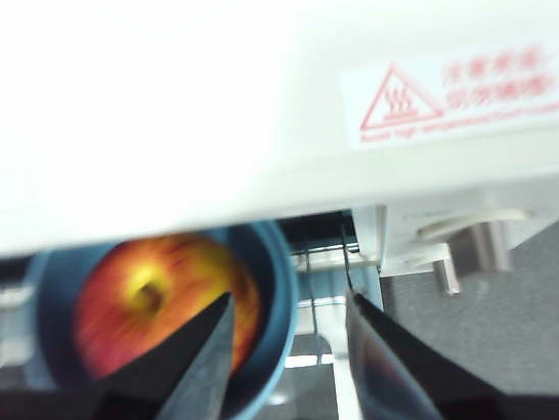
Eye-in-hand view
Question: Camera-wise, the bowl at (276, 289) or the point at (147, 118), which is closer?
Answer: The point at (147, 118)

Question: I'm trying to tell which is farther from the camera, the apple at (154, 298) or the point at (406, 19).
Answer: The apple at (154, 298)

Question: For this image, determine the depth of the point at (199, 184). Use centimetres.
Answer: 12.7 centimetres

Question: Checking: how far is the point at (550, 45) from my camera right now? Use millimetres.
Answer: 116 millimetres

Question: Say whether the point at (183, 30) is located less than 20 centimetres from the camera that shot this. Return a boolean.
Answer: True

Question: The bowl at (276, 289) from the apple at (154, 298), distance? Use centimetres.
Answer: 5.3 centimetres

